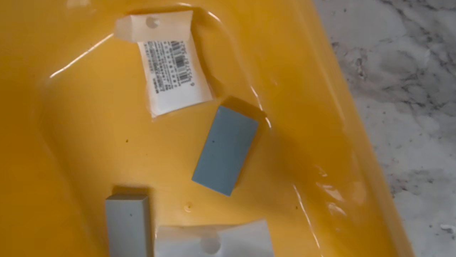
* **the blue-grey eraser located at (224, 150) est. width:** 2.5 cm
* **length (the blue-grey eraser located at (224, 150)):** 4.4 cm
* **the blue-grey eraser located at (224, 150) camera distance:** 13.8 cm
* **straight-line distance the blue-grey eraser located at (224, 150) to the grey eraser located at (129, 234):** 7.8 cm
